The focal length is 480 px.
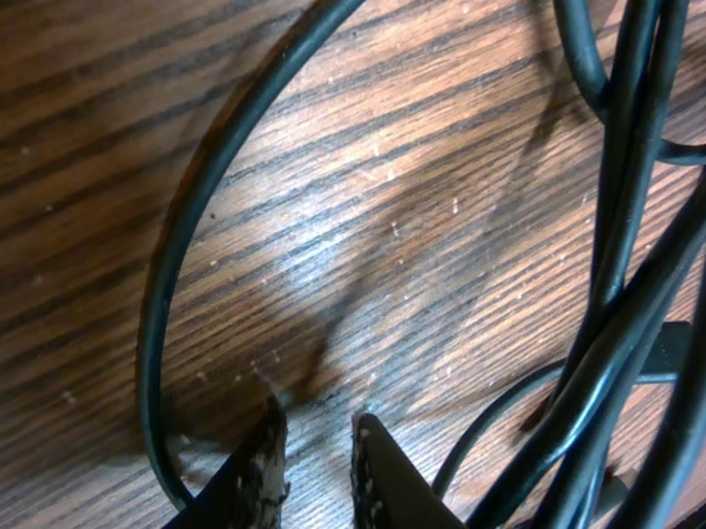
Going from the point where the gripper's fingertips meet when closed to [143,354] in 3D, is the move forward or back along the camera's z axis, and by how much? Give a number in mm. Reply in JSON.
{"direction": "back", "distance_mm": 22}

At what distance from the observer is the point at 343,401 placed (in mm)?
100

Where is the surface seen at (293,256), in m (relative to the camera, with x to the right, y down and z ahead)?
(-0.010, -0.001, 0.077)

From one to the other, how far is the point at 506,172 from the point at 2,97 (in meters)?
0.079

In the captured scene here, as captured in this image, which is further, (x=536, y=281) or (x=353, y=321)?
(x=536, y=281)

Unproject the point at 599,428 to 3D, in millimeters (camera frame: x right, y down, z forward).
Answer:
(38, 25, 75)

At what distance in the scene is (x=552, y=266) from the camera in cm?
11.2

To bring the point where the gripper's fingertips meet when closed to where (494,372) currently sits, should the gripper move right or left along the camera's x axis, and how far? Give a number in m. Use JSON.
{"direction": "right", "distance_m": 0.043}

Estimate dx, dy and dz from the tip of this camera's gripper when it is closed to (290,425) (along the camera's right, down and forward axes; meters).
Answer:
(-0.006, -0.001, 0.001)

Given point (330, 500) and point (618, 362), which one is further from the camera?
point (330, 500)

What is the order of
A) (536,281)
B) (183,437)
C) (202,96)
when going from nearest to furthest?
(202,96), (183,437), (536,281)

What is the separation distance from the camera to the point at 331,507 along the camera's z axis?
0.384 ft

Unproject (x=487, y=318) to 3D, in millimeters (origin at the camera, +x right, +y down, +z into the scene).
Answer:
(30, 12, 110)

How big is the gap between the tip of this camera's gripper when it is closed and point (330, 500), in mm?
31

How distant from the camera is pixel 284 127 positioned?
0.066 meters

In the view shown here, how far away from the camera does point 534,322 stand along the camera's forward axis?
11.9cm

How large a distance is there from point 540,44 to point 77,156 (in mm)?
73

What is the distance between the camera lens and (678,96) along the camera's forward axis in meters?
0.104

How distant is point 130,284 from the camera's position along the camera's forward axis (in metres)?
0.066

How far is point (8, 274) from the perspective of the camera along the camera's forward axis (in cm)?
5.8

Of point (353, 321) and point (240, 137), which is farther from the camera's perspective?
point (353, 321)

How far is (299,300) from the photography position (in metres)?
0.082

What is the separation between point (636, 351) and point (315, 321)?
5.2 cm

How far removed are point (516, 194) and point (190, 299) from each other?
0.064 meters

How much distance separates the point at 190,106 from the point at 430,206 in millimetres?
44

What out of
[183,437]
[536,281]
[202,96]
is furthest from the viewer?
[536,281]
